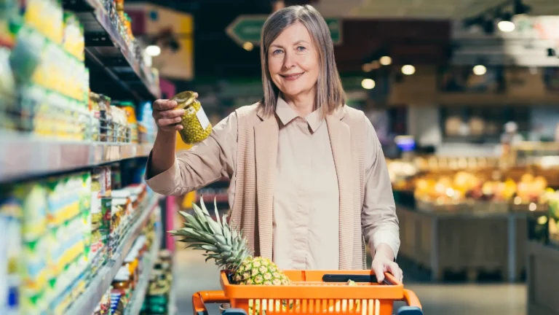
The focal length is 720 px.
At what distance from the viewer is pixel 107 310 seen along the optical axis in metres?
2.79

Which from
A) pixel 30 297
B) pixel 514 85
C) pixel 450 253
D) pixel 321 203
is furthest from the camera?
pixel 514 85

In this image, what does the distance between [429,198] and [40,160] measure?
8.44 m

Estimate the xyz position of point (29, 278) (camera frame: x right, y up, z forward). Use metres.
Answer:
(-0.46, -0.22, 1.32)

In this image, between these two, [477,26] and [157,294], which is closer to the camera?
[157,294]

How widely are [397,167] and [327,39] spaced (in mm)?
10477

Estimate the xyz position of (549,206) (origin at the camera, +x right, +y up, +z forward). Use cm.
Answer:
(219, -40, 583)

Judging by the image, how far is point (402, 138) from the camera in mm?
14719

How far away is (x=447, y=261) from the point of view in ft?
28.0

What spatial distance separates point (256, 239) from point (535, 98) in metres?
13.6

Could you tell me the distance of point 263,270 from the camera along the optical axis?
1793mm

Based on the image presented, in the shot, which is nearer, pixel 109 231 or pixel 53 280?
pixel 53 280

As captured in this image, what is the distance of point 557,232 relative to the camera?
573 centimetres

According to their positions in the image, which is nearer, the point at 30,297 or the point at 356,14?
the point at 30,297

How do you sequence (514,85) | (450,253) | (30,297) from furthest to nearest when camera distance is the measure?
(514,85) > (450,253) > (30,297)

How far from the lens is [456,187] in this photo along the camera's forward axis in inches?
387

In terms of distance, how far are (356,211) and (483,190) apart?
285 inches

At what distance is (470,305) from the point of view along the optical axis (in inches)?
277

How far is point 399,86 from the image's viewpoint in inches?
555

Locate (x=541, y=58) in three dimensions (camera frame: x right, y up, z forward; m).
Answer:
(4.70, 1.77, 12.90)

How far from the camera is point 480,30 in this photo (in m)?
12.6

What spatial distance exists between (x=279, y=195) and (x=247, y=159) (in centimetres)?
16

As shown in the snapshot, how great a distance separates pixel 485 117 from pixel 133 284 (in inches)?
525
